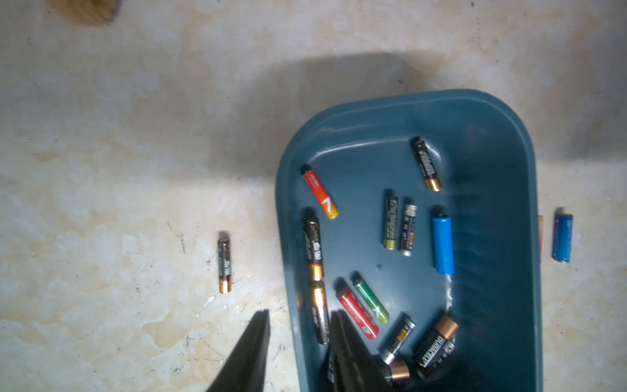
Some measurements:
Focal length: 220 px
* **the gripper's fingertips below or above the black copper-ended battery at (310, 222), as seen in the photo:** Below
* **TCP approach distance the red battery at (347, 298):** 0.069 m
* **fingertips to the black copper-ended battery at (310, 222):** 0.093 m
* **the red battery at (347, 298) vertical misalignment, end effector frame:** 0.071 m down
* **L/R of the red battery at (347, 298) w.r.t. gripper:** Right
